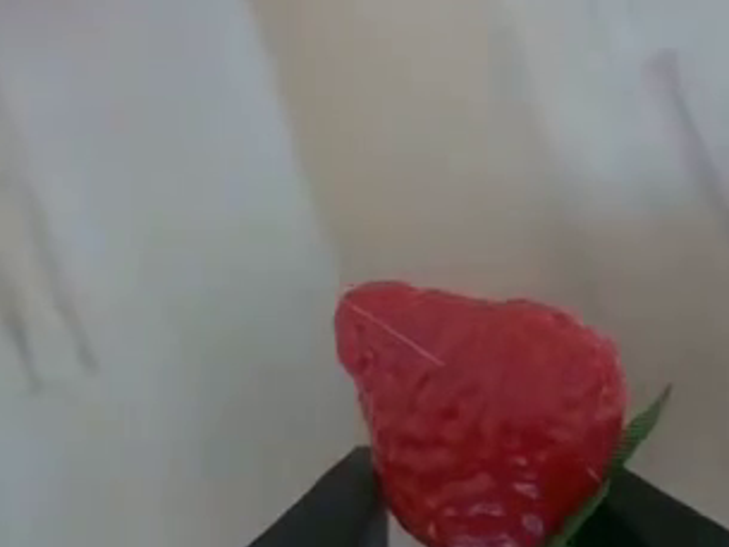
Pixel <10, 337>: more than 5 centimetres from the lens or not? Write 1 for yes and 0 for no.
1

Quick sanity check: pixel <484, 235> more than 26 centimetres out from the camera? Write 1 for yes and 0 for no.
0

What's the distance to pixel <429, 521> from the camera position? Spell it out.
Nine centimetres

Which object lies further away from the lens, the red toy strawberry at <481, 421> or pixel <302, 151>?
Pixel <302, 151>

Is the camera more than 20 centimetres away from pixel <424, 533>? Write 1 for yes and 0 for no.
0

